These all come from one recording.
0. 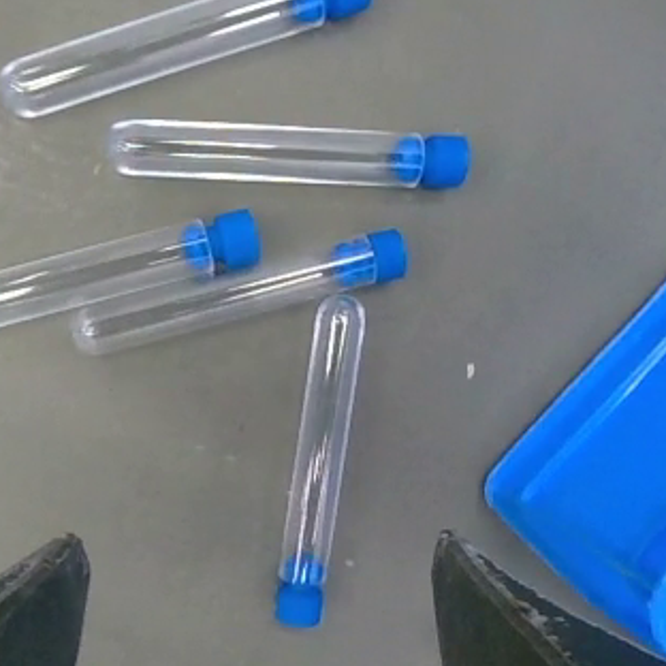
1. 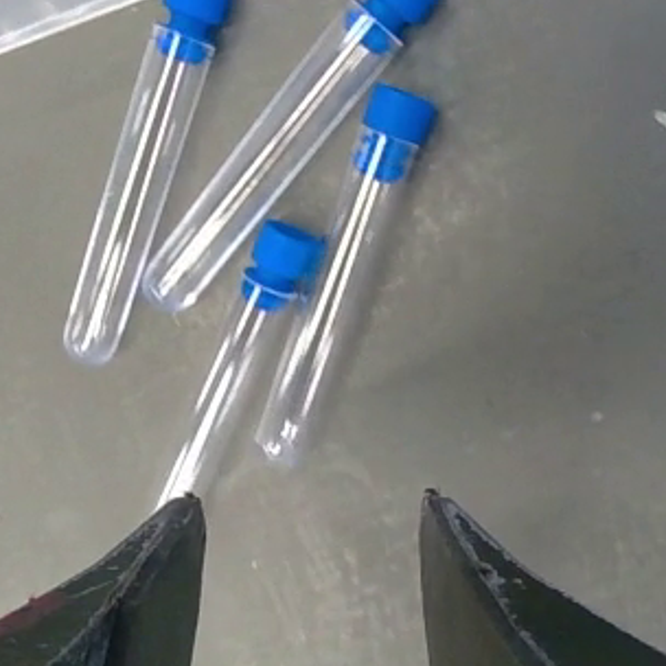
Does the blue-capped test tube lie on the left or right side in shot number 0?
left
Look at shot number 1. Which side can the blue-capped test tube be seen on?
left
